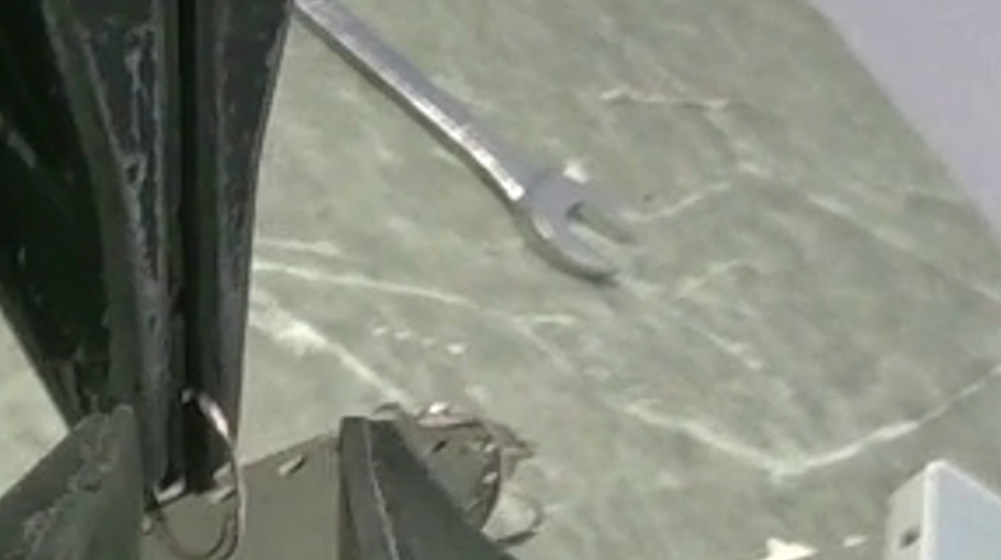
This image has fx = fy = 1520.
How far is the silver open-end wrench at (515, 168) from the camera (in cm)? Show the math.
Real size ≈ 14.5 cm
Edge pixels: (362, 17), (617, 268)
Size in the image = √((617 − 362)² + (268 − 17)²) = 358 px
Depth = focal length × real size / size in the image = 1520 × 14.5 / 358 = 61.6 cm
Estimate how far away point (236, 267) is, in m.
0.171
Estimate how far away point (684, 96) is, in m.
0.712
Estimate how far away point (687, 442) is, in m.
0.548
